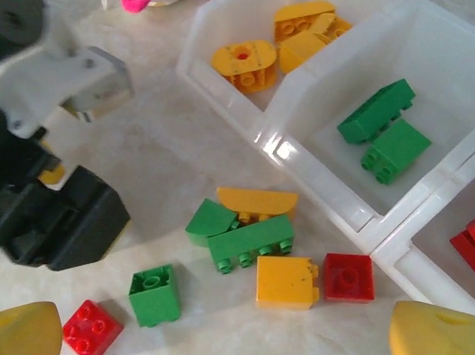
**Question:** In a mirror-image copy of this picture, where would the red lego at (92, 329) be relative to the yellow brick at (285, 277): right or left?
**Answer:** right

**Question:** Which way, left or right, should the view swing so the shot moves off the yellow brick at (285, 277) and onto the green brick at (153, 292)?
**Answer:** left

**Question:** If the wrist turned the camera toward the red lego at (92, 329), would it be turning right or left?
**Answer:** left

